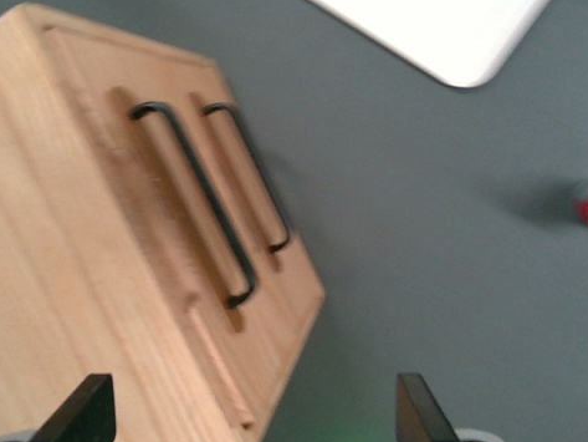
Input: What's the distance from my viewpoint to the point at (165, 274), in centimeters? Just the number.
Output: 31.9
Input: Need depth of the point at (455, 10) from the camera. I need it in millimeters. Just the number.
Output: 541
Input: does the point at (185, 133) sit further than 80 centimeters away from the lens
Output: No
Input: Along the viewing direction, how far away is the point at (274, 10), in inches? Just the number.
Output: 23.0
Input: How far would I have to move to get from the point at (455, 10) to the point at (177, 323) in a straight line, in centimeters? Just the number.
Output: 46.1
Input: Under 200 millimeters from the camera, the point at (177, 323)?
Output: No
